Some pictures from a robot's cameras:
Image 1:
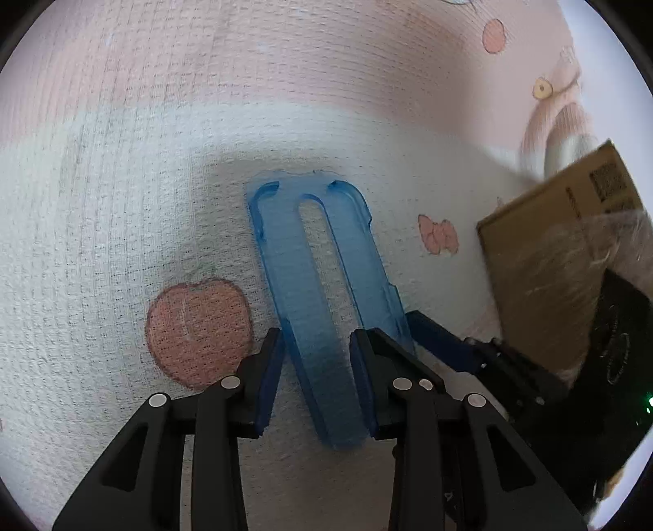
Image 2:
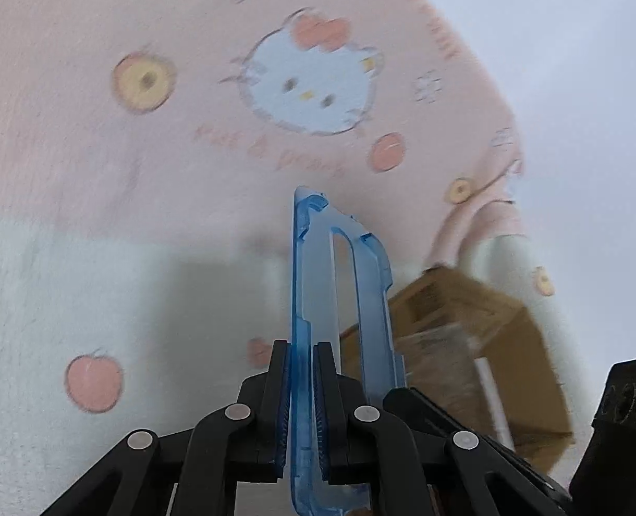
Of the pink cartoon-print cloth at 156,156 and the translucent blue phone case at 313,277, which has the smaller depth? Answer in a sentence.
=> When the pink cartoon-print cloth at 156,156 and the translucent blue phone case at 313,277 are compared by distance to the camera, the closer is the translucent blue phone case.
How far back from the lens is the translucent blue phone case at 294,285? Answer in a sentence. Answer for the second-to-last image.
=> From where the picture was taken, the translucent blue phone case at 294,285 is about 13.5 cm away.
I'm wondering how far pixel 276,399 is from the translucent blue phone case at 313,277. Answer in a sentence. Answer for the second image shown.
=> A string stretched from the translucent blue phone case at 313,277 to pixel 276,399 would measure 6.4 cm.
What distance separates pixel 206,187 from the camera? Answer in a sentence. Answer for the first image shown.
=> From the lens, pixel 206,187 is about 12.6 cm away.
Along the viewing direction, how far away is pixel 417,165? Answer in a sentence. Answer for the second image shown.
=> Seen from the camera, pixel 417,165 lies at a depth of 50.0 cm.
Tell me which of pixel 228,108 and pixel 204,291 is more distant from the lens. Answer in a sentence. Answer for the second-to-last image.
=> Comparing pixel 204,291 and pixel 228,108, the more distant object is pixel 228,108.
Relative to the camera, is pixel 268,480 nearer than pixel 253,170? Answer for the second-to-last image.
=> Yes.
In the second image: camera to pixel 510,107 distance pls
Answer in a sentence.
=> Pixel 510,107 has a depth from the camera of 52.8 cm.
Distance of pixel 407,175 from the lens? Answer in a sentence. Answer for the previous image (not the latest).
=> The depth of pixel 407,175 is 20.2 cm.
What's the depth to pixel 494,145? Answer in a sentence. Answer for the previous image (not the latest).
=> Relative to the camera, pixel 494,145 sits at a depth of 32.5 cm.
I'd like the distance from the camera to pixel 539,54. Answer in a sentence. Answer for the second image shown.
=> Pixel 539,54 sits 48.1 cm from the camera.
